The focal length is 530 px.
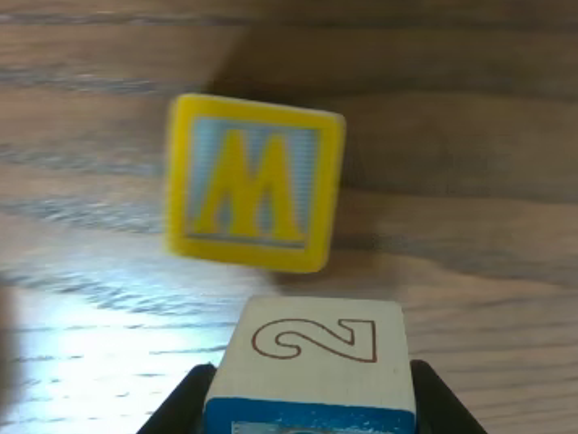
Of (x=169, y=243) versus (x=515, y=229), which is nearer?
(x=169, y=243)

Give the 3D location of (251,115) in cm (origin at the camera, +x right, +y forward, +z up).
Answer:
(-0.7, 9.4, 1.8)

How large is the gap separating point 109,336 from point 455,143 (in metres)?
0.10

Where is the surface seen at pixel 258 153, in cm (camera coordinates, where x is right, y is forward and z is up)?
(-0.5, 9.5, 1.2)

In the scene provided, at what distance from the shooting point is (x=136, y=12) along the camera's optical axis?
0.386ft

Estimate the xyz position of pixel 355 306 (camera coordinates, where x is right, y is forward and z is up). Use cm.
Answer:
(1.2, 9.7, -1.7)

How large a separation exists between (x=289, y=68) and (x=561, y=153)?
2.76 inches

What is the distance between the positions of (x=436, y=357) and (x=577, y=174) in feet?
0.19

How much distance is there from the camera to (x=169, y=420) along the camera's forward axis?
7.5 cm

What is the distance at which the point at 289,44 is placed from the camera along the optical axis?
12.0 cm

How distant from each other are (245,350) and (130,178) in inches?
2.34

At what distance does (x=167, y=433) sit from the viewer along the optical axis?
0.07m

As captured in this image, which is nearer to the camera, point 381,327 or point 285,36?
point 381,327

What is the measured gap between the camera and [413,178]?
5.03 inches

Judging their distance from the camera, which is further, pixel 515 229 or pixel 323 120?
pixel 515 229

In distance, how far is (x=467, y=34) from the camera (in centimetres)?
12.1

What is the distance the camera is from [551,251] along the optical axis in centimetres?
13.3

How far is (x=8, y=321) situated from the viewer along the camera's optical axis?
0.13 m

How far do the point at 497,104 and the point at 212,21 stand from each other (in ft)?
0.23

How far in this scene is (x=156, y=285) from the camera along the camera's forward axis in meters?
0.13

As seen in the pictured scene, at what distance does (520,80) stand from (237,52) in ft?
0.22
